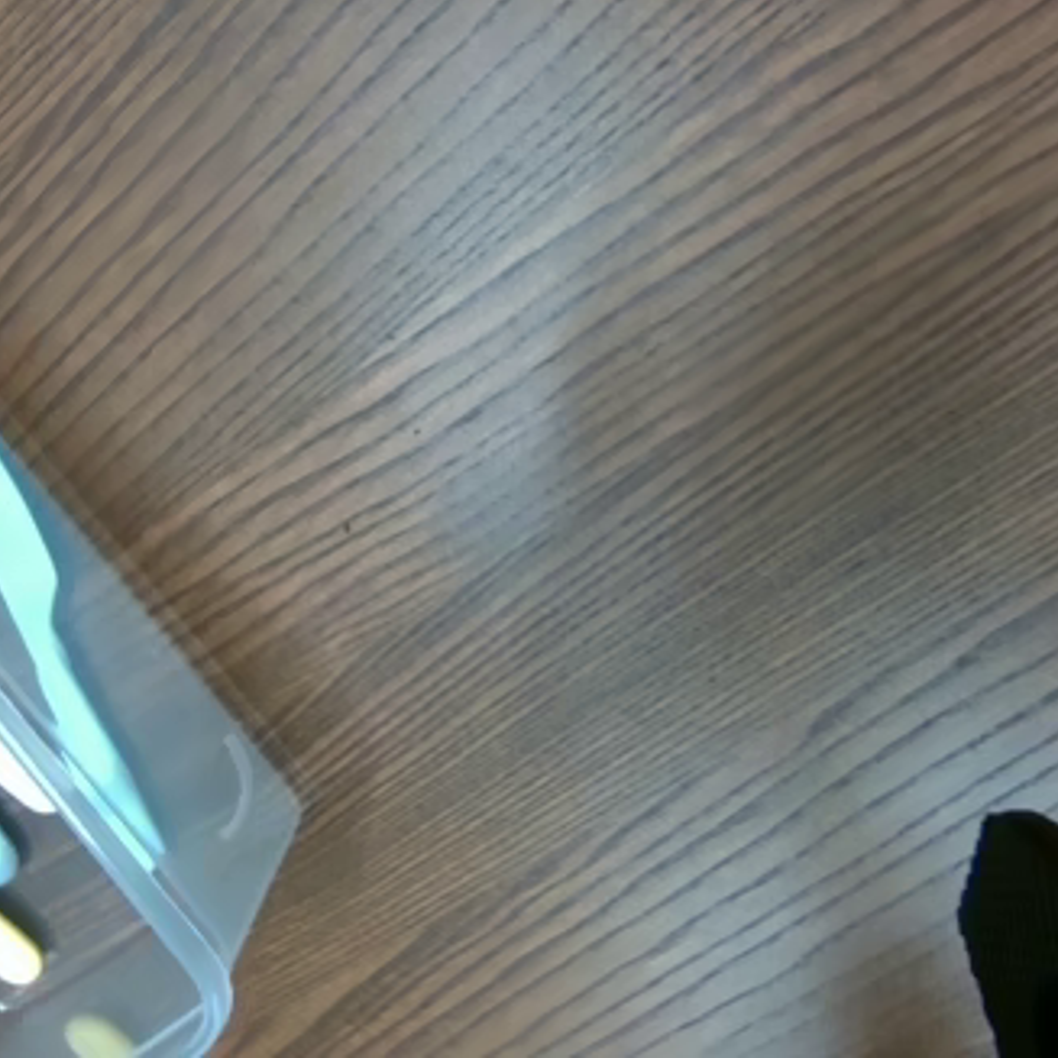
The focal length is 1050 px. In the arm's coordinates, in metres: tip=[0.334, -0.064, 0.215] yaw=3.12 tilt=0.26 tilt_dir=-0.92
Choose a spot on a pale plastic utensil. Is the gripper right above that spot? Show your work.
Pale plastic utensil: at (4, 949)
Where the gripper would land: (580, 423)
Error right in the picture ~ -0.201 m
Error up in the picture ~ -0.198 m
Picture right, in the arm's axes = (cos(yaw), sin(yaw)) = (cos(3.12), sin(3.12)) = (-1.000, 0.022)
Picture up, in the arm's axes = (-sin(yaw), cos(yaw)) = (-0.022, -1.000)
Move = error right * picture right + error up * picture up = -0.201 * (-1.000, 0.022) + (-0.198) * (-0.022, -1.000) = (0.205, 0.194) m
Target = tip + move = (0.334, -0.064) + (0.205, 0.194) = (0.539, 0.130) m
Distance to move = sqrt(0.205**2 + 0.194**2) = 0.282 m
Lined up (within 0.02 m)? 0.282 >= 0.02, so no
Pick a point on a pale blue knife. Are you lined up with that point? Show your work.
Pale blue knife: at (21, 558)
Where the gripper would land: (580, 423)
Error right in the picture ~ -0.179 m
Error up in the picture ~ -0.049 m
Picture right, in the arm's axes = (cos(yaw), sin(yaw)) = (cos(3.12), sin(3.12)) = (-1.000, 0.022)
Picture up, in the arm's axes = (-sin(yaw), cos(yaw)) = (-0.022, -1.000)
Move = error right * picture right + error up * picture up = -0.179 * (-1.000, 0.022) + (-0.049) * (-0.022, -1.000) = (0.180, 0.045) m
Target = tip + move = (0.334, -0.064) + (0.180, 0.045) = (0.514, -0.019) m
Distance to move = sqrt(0.180**2 + 0.045**2) = 0.186 m
Lined up (within 0.02 m)? 0.186 >= 0.02, so no
